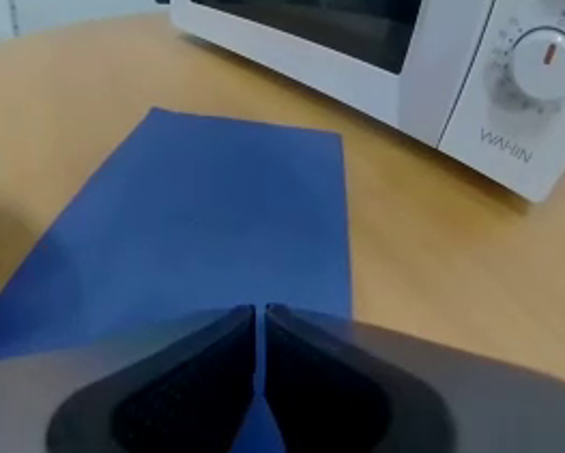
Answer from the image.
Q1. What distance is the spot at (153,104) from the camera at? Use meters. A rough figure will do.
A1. 0.24 metres

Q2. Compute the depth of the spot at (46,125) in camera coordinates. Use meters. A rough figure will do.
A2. 0.20 metres

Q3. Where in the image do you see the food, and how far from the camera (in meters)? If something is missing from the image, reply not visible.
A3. not visible

